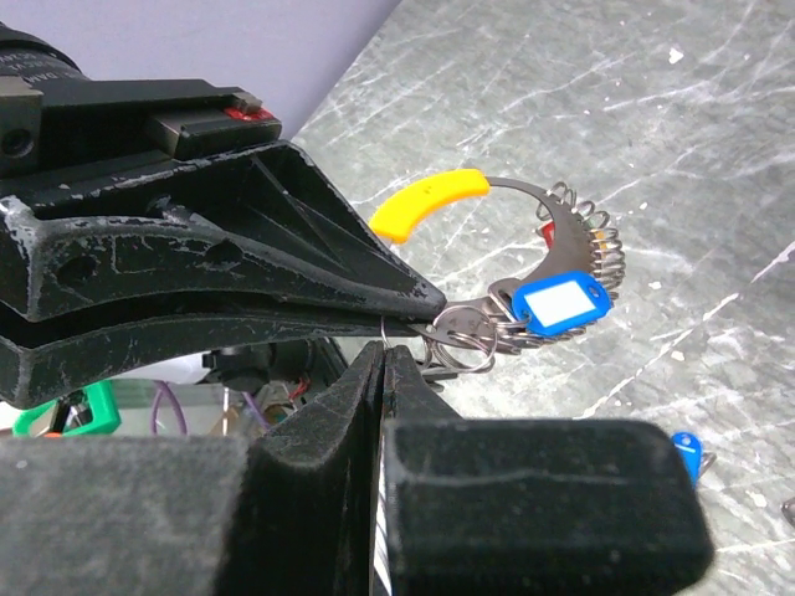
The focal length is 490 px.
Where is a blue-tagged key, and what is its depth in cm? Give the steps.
Pixel: (562, 302)
Opposite edges: (552, 276), (570, 329)
Size in the image = sqrt((570 - 552)**2 + (329 - 276)**2) = 56 px
Actual size ~ 2.2 cm
Distance = focal length * actual size / size in the image = 490 * 2.2 / 56 = 19.2 cm
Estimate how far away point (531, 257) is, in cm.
46.2
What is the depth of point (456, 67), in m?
0.543
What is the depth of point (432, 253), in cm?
52.0
